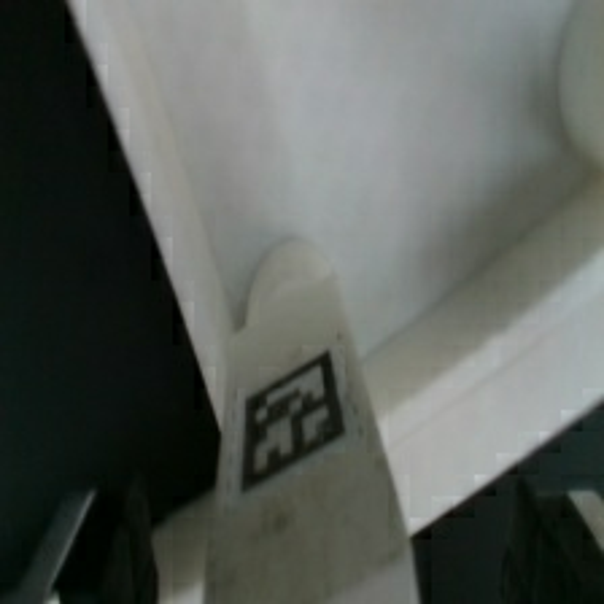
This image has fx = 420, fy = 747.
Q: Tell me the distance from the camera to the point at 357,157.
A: About 14.4cm from the camera.
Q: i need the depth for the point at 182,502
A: Maybe 16.1cm.
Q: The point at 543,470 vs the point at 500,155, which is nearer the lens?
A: the point at 500,155
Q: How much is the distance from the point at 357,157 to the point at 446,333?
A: Close to 4.5cm.
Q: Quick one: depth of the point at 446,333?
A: About 14.4cm from the camera.
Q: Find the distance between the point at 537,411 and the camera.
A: About 13.9cm.
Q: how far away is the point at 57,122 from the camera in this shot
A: I'd say 13.2cm.
